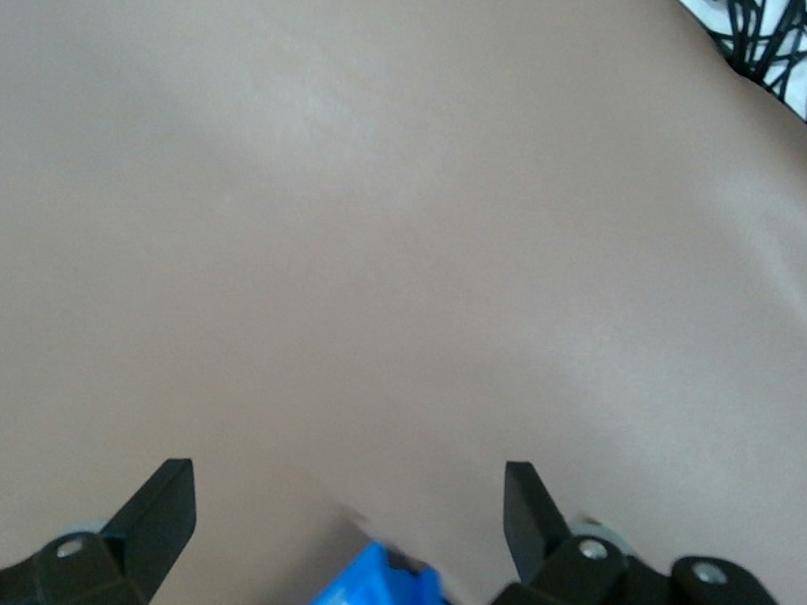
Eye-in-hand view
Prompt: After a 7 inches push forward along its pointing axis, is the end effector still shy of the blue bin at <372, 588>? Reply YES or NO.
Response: YES.

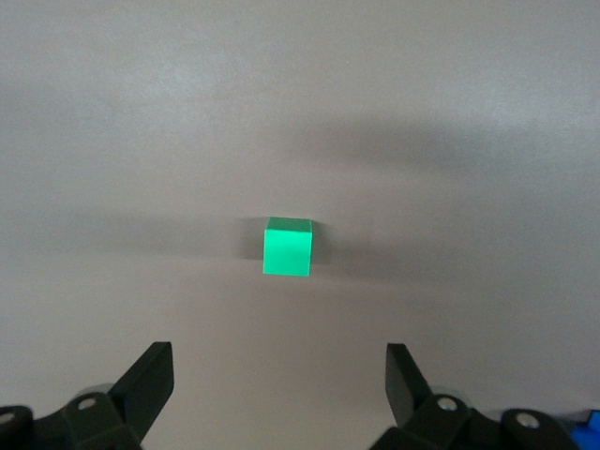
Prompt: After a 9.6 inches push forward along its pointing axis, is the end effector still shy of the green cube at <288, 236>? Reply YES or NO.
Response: NO.

